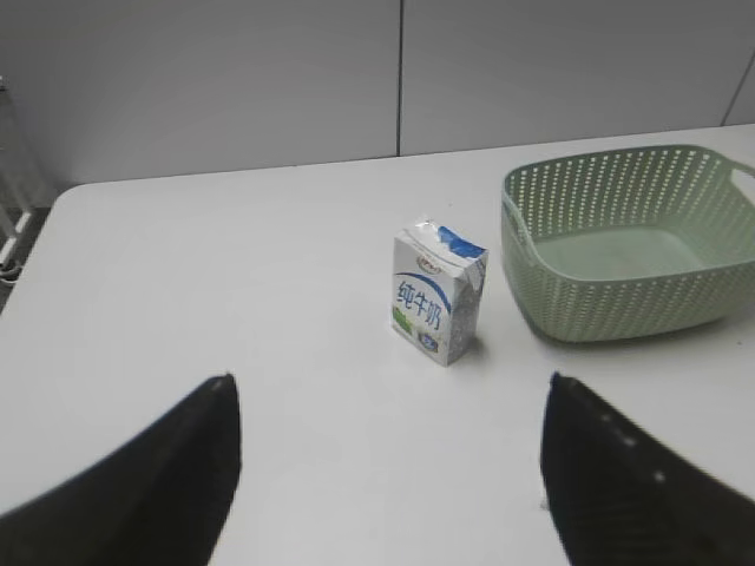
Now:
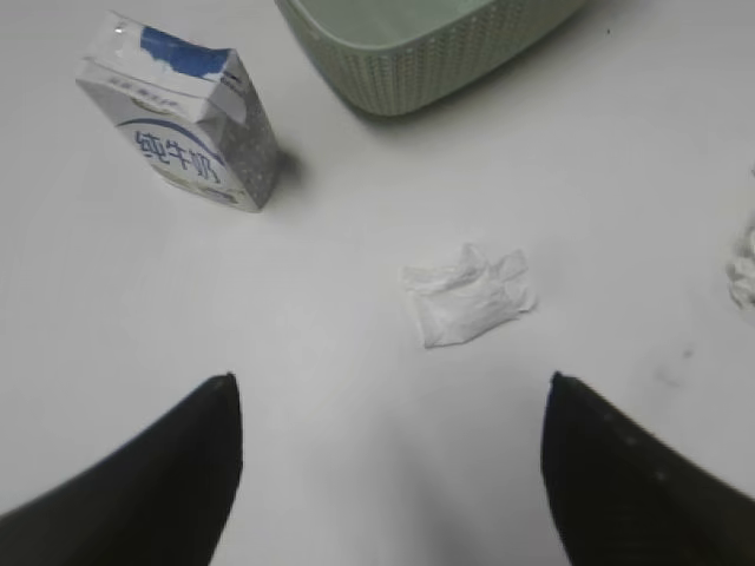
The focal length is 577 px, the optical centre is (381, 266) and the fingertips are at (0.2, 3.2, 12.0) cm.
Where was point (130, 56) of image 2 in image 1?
[428, 236]
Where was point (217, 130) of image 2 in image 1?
[459, 289]
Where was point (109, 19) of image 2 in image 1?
[423, 216]
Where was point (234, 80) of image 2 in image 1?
[481, 266]
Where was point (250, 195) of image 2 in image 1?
[449, 349]
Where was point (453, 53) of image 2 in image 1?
[619, 306]
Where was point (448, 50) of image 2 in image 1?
[617, 300]
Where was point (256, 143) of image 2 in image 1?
[470, 314]
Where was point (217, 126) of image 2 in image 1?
[460, 287]
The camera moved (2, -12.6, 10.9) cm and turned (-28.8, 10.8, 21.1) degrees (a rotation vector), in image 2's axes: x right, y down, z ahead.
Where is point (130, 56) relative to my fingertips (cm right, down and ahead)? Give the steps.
Same point in image 1: (428, 236)
Lens distortion: small
Without the rotation = (428, 236) rotated by (28.8, -10.8, -21.1) degrees = (240, -82)
Parallax in y = -82 - 56 = -138 px
Pixels from centre = -82 - 266 = -348 px
Depth = (focal length * move down - pixels from centre * move ahead) / parallax = (577 * (-12.6) - (-348) * 10.9) / (-138) = (-7270.2 - (-3793.2)) / (-138) = -3477 / (-138) = 25.2 cm
Right of the camera: about -10.8 cm
Down from the camera: about -9.1 cm
From the fingertips = (right, down, depth) - fingertips = (-10.8, -9.1, 25.2) - (0.2, 3.2, 12.0) = (-11.0, -12.3, 13.2) cm
If I closed now, would that point be between the fingertips? no
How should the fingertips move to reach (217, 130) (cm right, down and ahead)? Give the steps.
Same point in image 1: (459, 289)
Lens distortion: small
Without the rotation = (459, 289) rotated by (28.8, -10.8, -21.1) degrees = (298, -28)
Parallax in y = -28 - 130 = -158 px
Pixels from centre = -28 - 266 = -294 px
Depth = (focal length * move down - pixels from centre * move ahead) / parallax = (577 * (-12.6) - (-294) * 10.9) / (-158) = (-7270.2 - (-3204.6)) / (-158) = -4065.6 / (-158) = 25.7 cm
Right of the camera = (x - centre x) * depth / focal length = (217 - 381) * 25.7 / 577 = -7.3 cm
Down from the camera = (y - centre y) * depth / focal length = (130 - 266) * 25.7 / 577 = -6.1 cm
From the fingertips = (right, down, depth) - fingertips = (-7.3, -6.1, 25.7) - (0.2, 3.2, 12.0) = (-7.5, -9.3, 13.7) cm
If I closed now, would that point be between the fingertips? no
